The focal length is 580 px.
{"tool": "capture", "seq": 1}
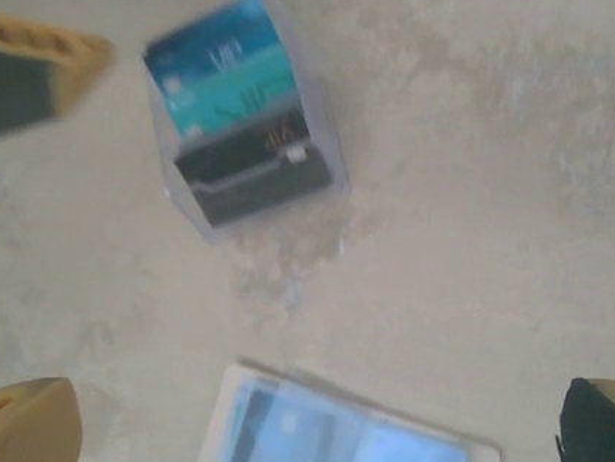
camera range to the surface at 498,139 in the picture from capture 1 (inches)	13.1
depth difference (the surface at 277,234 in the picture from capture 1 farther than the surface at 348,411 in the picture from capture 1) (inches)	2.3
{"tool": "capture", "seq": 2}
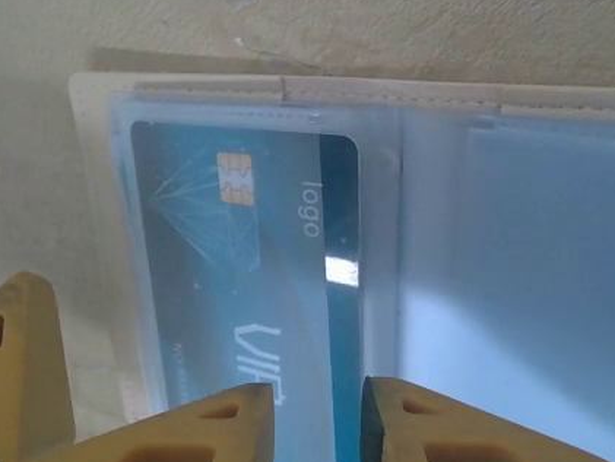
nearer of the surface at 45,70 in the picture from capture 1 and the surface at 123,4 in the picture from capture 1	surface at 45,70 in the picture from capture 1
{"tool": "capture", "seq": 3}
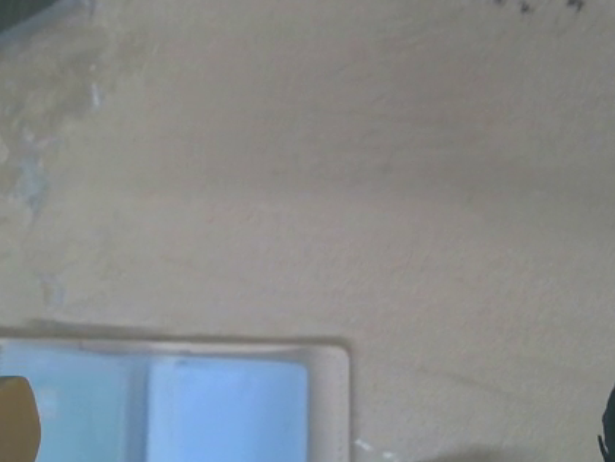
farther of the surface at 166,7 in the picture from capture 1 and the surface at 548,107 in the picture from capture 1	surface at 166,7 in the picture from capture 1
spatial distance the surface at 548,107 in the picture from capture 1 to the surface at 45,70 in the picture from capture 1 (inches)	10.4
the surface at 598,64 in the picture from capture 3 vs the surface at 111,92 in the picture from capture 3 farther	surface at 111,92 in the picture from capture 3
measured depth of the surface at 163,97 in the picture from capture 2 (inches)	5.0
